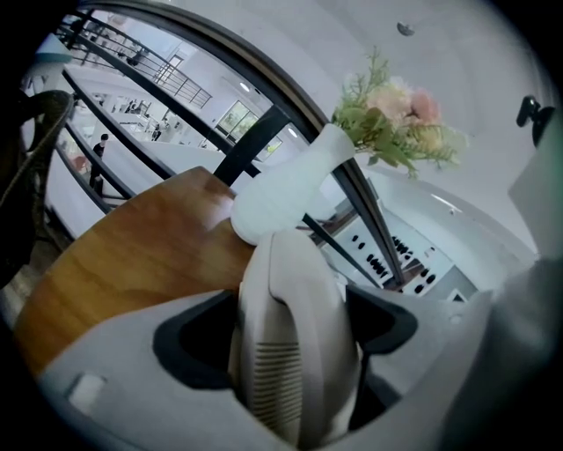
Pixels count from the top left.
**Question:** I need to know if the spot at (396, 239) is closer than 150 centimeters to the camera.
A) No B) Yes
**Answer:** A)

